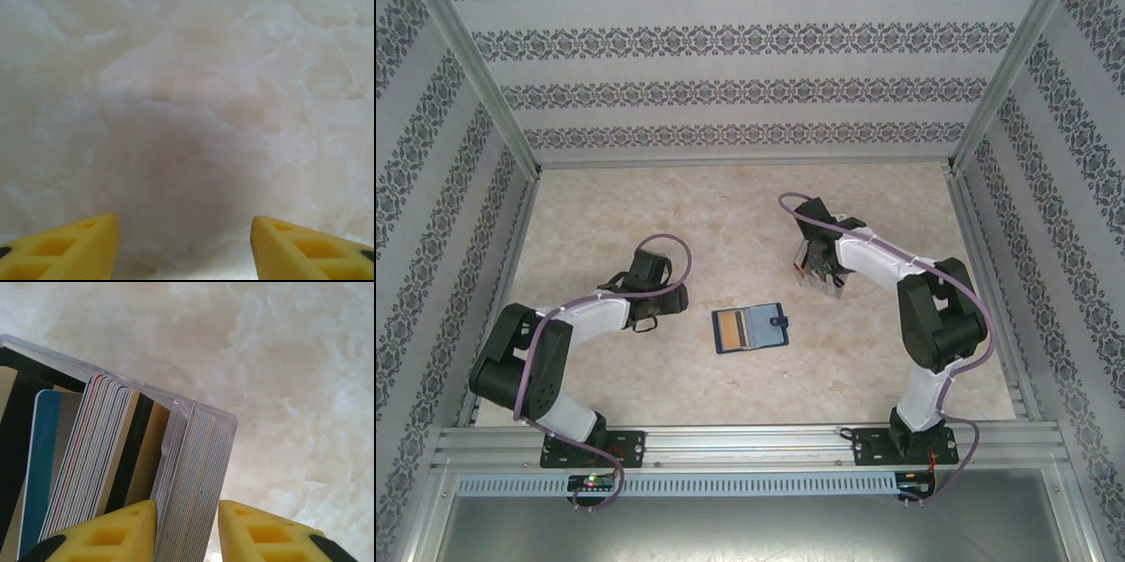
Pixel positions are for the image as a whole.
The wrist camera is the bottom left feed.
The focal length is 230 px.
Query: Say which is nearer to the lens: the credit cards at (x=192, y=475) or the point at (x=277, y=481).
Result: the credit cards at (x=192, y=475)
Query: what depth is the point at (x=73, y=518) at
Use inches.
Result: 3.0 in
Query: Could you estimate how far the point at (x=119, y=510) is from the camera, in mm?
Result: 80 mm
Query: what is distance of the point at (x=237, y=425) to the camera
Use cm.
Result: 16.4 cm
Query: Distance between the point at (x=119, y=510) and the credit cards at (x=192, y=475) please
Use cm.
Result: 3.0 cm
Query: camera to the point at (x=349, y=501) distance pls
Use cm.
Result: 18.5 cm
